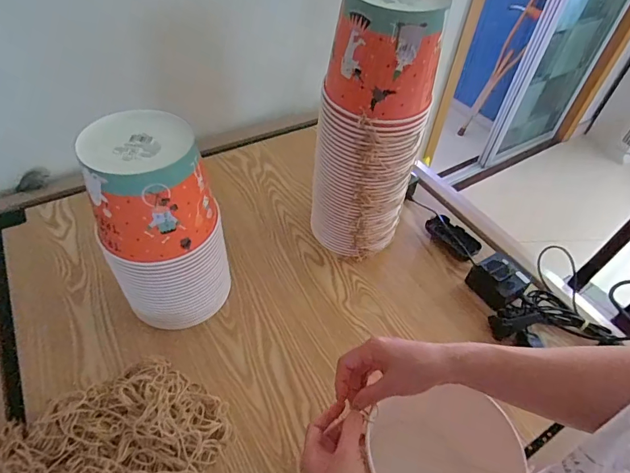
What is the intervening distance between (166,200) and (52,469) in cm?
33.9

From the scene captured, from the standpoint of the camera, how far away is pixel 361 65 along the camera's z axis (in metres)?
0.498

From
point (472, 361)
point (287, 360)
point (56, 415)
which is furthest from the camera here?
point (287, 360)

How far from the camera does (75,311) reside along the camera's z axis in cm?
63.9

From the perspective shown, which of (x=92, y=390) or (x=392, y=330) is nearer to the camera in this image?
(x=92, y=390)

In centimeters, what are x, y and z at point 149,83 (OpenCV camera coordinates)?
(-42.4, -39.2, 102.9)

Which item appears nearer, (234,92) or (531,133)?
(234,92)

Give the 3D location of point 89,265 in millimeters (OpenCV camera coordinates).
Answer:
(-393, 50, 697)

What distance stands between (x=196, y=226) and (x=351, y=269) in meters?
0.315

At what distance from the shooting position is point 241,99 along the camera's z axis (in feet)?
3.464

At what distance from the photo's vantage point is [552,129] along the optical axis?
2.415 metres

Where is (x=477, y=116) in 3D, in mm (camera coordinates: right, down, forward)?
(1038, -763, 2552)

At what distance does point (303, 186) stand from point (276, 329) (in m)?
0.344

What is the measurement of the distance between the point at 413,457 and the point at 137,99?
105.2 cm

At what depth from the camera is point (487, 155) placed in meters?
2.229

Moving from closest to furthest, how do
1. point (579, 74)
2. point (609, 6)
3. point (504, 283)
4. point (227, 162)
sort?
point (504, 283), point (227, 162), point (609, 6), point (579, 74)

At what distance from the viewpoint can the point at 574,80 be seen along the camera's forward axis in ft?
7.320

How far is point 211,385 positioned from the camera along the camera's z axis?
572mm

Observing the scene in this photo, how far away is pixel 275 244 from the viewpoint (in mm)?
764

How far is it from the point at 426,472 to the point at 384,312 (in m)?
0.244

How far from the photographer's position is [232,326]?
25.21 inches

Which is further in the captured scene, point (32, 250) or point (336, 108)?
point (32, 250)

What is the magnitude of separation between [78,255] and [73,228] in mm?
74
